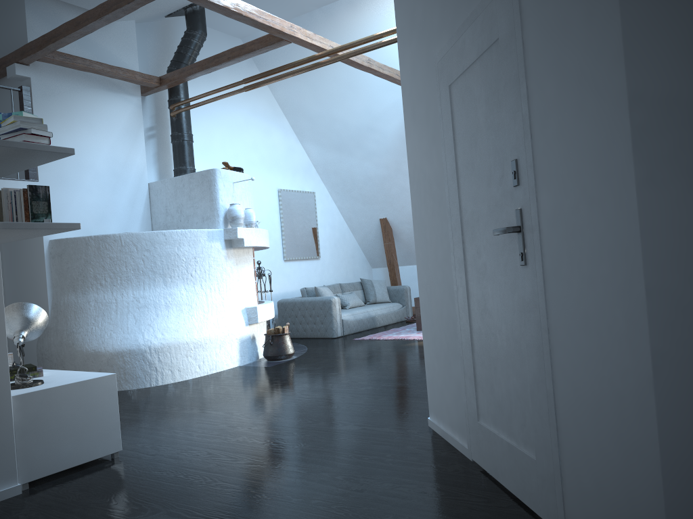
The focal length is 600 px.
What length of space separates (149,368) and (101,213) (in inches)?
84.5

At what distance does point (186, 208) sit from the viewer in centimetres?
724

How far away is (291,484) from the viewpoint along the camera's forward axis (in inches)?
115

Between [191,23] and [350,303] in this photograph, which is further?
[350,303]

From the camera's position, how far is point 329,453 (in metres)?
3.37

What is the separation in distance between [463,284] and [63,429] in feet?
7.70

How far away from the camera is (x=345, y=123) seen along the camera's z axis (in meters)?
9.85

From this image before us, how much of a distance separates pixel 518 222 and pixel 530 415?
0.75 m

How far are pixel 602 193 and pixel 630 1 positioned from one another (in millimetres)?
513

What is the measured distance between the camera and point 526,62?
6.98 ft

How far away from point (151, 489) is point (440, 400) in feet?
5.37

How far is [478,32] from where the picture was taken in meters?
2.50

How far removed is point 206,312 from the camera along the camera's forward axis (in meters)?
6.61

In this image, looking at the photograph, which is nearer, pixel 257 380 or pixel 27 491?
pixel 27 491

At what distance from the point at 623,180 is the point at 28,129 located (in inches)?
124

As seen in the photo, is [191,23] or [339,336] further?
[339,336]

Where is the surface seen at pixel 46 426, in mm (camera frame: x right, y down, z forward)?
(-1640, 915, 3279)

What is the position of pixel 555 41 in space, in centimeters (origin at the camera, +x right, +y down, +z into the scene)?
(67, -70, 192)

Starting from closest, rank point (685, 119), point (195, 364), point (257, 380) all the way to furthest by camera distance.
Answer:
point (685, 119)
point (257, 380)
point (195, 364)

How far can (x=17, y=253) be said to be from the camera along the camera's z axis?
6784 millimetres

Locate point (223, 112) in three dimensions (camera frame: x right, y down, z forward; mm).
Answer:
(-1854, -2221, 9057)

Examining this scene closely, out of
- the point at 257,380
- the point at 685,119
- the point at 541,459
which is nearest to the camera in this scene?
the point at 685,119

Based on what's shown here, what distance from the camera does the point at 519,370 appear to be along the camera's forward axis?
7.87 feet
